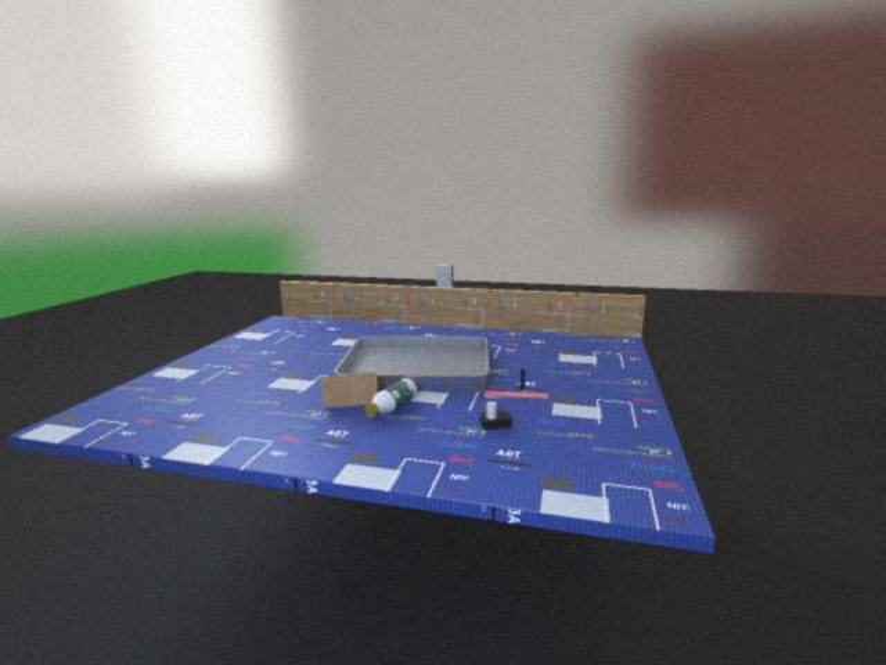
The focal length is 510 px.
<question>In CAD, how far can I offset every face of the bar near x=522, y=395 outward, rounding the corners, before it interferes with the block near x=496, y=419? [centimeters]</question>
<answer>12cm</answer>
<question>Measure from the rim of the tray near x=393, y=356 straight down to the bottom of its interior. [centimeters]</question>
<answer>4cm</answer>
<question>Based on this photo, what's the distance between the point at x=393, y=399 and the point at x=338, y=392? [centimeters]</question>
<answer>14cm</answer>
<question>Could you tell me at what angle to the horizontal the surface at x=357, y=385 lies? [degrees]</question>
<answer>90 degrees</answer>
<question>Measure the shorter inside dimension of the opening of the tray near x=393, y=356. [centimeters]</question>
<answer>32cm</answer>
